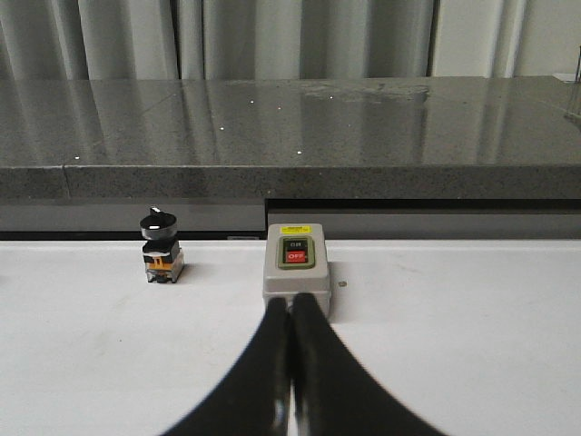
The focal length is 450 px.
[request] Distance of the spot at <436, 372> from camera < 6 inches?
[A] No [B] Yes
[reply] A
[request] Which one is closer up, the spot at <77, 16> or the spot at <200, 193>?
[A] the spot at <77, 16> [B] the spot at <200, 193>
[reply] B
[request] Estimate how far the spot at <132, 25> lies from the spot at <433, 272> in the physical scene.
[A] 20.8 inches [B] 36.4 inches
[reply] B
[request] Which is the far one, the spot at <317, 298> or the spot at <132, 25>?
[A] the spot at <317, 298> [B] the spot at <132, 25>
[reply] B
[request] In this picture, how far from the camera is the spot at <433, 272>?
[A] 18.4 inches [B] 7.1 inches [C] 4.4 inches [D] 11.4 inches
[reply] A
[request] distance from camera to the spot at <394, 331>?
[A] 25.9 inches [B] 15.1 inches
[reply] B
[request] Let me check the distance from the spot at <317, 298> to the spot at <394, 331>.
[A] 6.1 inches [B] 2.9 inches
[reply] B
